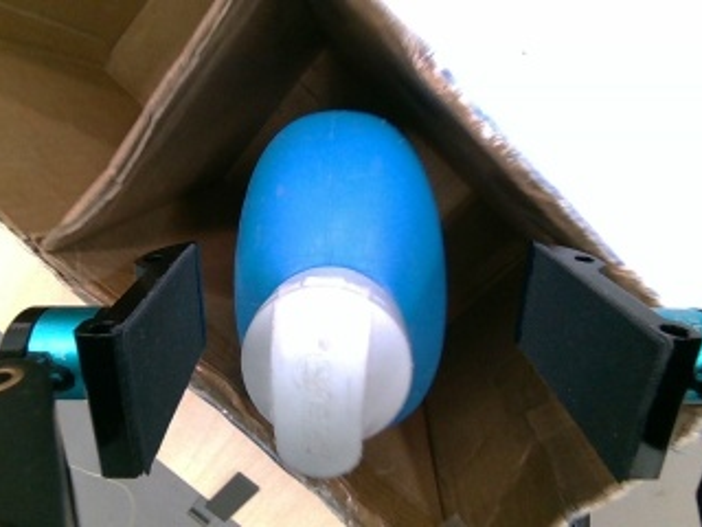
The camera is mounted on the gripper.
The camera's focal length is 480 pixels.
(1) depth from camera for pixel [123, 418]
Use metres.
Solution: 0.069 metres.
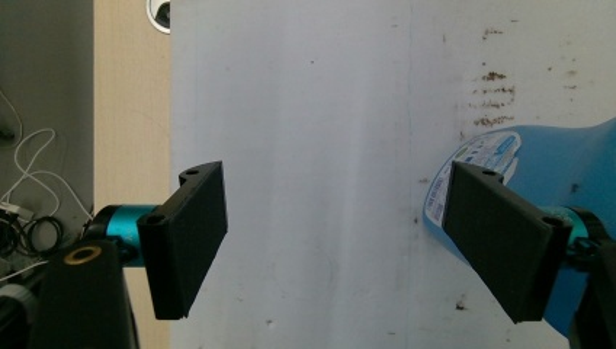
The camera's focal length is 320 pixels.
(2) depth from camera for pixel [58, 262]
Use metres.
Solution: 0.061 metres.
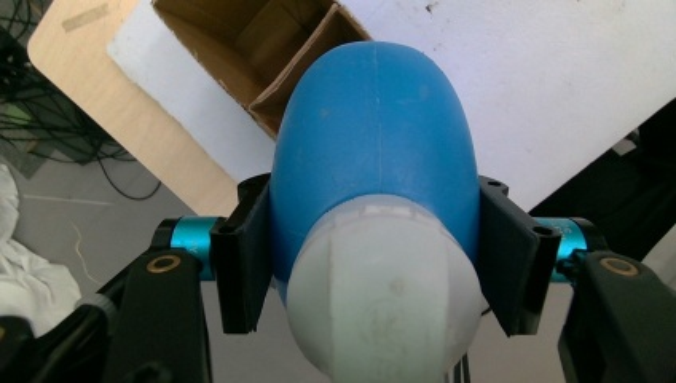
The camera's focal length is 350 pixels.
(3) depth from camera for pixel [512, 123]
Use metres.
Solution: 0.397 metres.
